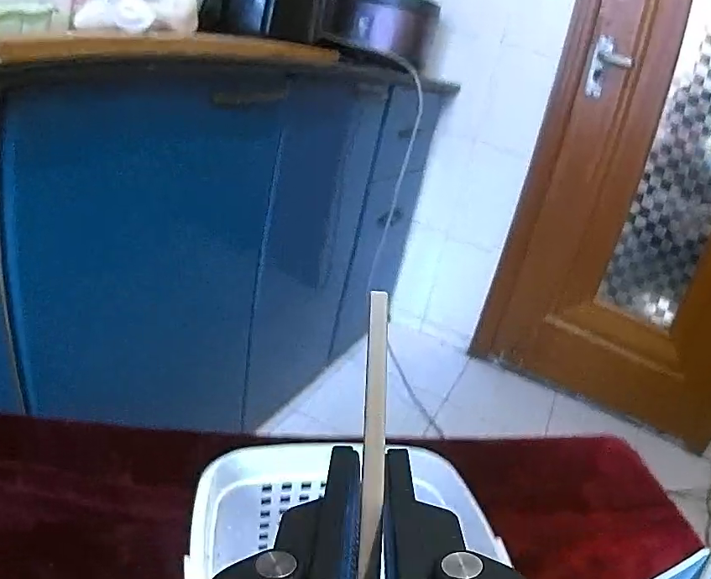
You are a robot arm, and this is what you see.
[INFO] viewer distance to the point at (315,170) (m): 0.92
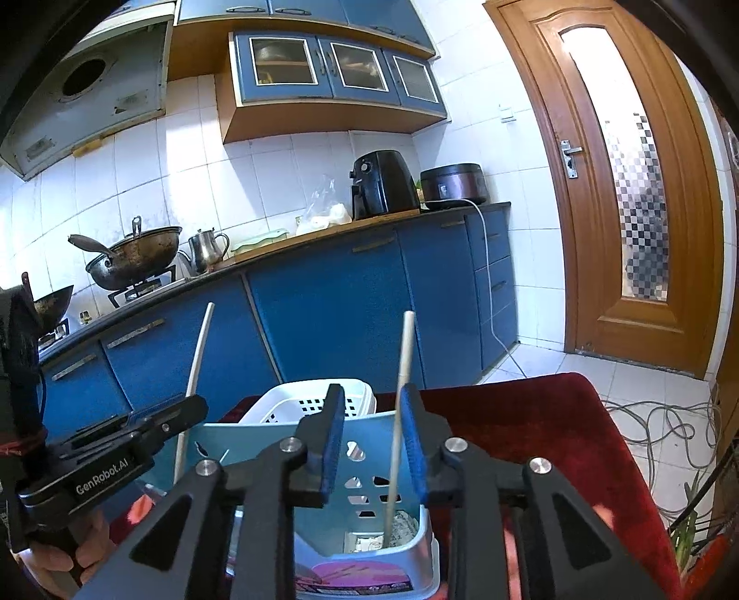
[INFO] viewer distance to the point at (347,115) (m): 1.00
